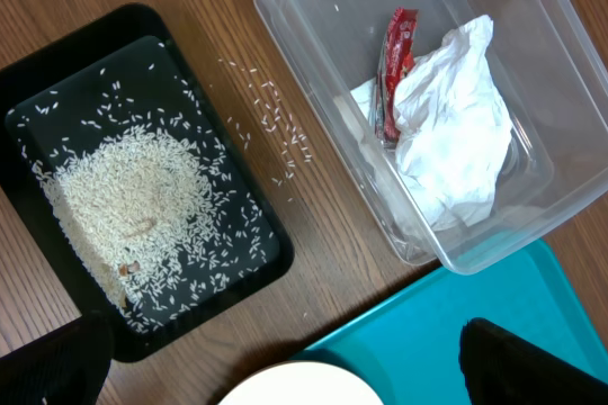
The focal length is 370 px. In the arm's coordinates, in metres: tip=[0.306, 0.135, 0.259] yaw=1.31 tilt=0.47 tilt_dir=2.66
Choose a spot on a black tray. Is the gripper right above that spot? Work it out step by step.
Black tray: at (25, 82)
Where the gripper would land: (257, 239)
Gap right in the image ≈ -0.211 m
Gap up in the image ≈ 0.141 m
Image right, in the arm's axes = (cos(yaw), sin(yaw)) = (cos(1.31), sin(1.31)) = (0.258, 0.966)
Image up, in the arm's axes = (-sin(yaw), cos(yaw)) = (-0.966, 0.258)
Move = gap right × image right + gap up × image up = -0.211 × (0.258, 0.966) + 0.141 × (-0.966, 0.258) = (-0.191, -0.167) m
Goal = tip + move = (0.306, 0.135) + (-0.191, -0.167) = (0.115, -0.032) m
Distance to move = √((-0.191)² + (-0.167)²) = 0.254 m
Lined up (within 0.02 m)? 0.254 ≥ 0.02, so no
